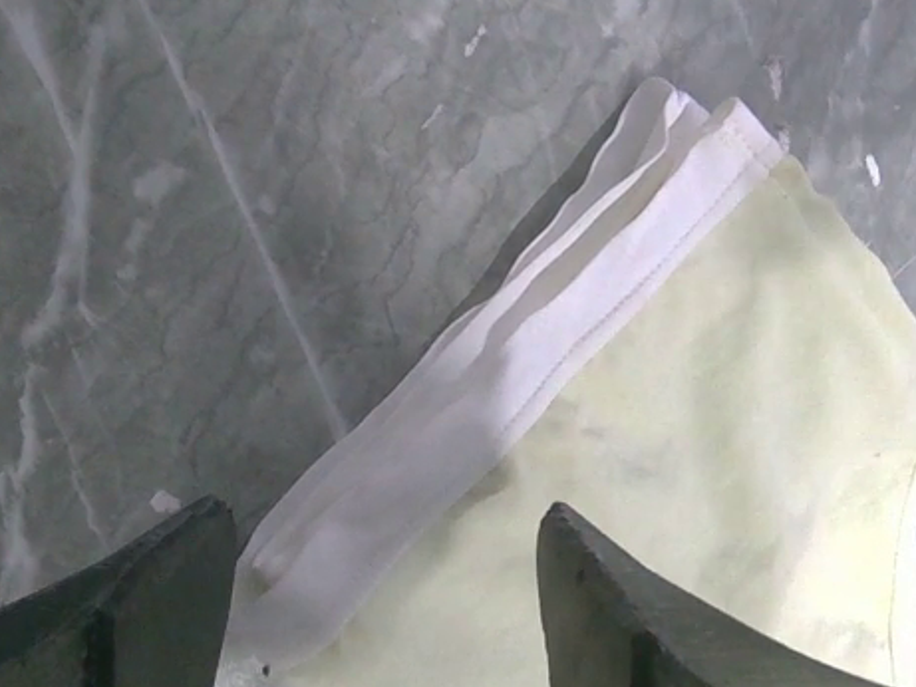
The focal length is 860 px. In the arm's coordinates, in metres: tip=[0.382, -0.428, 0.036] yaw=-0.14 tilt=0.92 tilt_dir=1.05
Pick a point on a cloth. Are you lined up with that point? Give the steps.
Cloth: at (684, 382)
Spot straight below the gripper: (350, 500)
Offset right in the image: about 0.076 m
Offset up in the image: about 0.023 m
Image right, in the arm's axes = (cos(yaw), sin(yaw)) = (cos(-0.14), sin(-0.14)) = (0.990, -0.140)
Image up, in the arm's axes = (-sin(yaw), cos(yaw)) = (0.140, 0.990)
Move = offset right * image right + offset up * image up = 0.076 * (0.990, -0.140) + 0.023 * (0.140, 0.990) = (0.078, 0.012) m
New position = tip + move = (0.382, -0.428) + (0.078, 0.012) = (0.460, -0.416) m
Length of the move = sqrt(0.078^2 + 0.012^2) = 0.079 m
Lined up (within 0.02 m)? 0.079 >= 0.02, so no
